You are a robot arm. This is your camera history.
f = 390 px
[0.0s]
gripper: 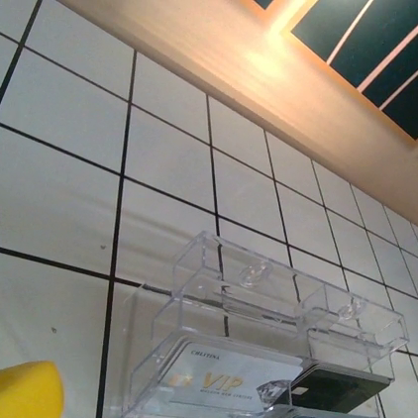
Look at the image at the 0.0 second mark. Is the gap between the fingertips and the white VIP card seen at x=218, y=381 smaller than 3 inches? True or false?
false
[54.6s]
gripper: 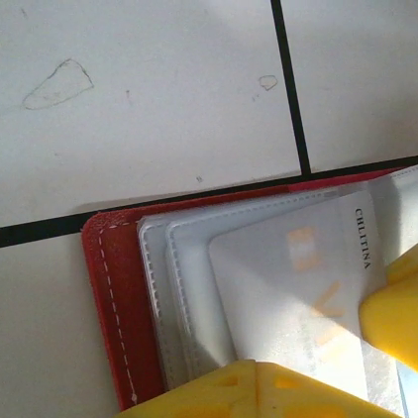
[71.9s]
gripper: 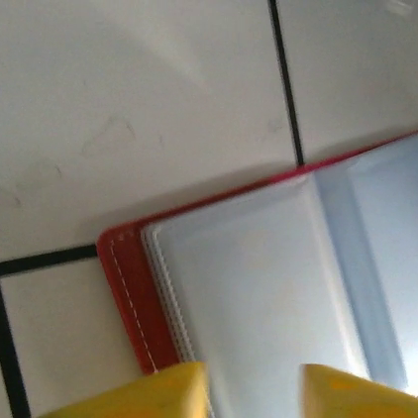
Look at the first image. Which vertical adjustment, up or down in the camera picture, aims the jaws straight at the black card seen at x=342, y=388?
down
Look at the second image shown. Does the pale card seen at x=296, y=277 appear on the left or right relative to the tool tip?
right
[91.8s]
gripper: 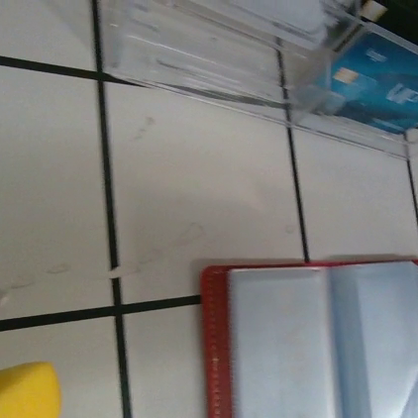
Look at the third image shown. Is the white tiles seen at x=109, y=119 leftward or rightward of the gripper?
left
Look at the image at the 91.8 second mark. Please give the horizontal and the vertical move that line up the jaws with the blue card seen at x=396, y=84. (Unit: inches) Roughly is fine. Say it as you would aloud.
right: three inches; up: two inches
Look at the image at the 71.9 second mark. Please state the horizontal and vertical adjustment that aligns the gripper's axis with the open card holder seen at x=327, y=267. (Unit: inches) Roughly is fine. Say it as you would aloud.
right: one inch; up: zero inches
